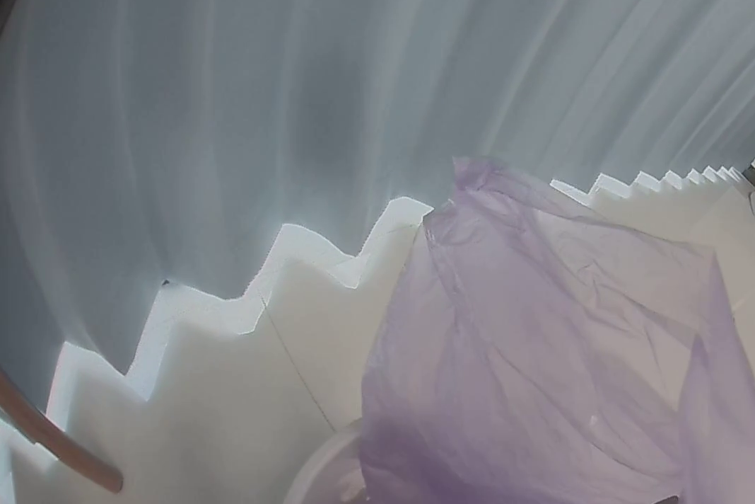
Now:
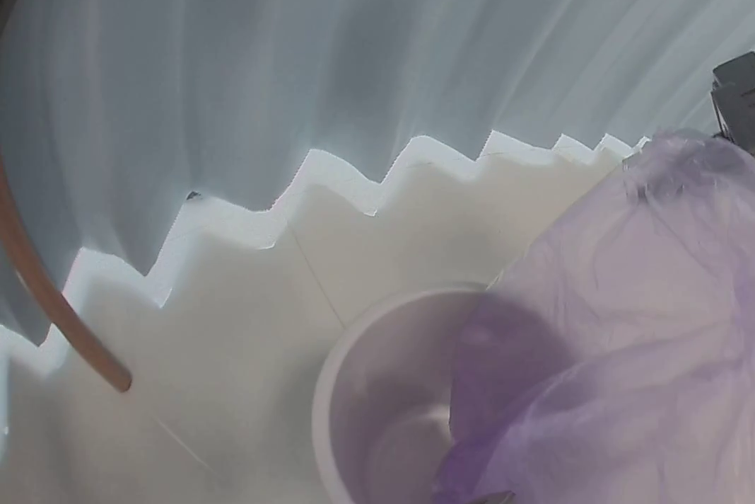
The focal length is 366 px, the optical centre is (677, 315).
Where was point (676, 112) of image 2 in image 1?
[671, 147]
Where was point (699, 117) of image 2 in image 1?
[693, 149]
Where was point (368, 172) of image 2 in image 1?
[343, 245]
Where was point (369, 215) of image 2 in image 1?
[350, 288]
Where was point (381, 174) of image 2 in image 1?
[357, 245]
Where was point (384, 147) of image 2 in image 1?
[356, 217]
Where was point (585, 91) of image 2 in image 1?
[571, 135]
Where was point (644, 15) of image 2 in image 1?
[625, 49]
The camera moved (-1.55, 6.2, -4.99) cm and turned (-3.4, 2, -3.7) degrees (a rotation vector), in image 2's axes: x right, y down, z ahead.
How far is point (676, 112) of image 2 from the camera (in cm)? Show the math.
Same point in image 1: (671, 147)
Lens distortion: too large to triangulate
Depth ≈ 116.1 cm
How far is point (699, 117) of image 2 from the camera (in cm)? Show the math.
Same point in image 1: (693, 149)
Lens distortion: too large to triangulate
Depth ≈ 129.0 cm
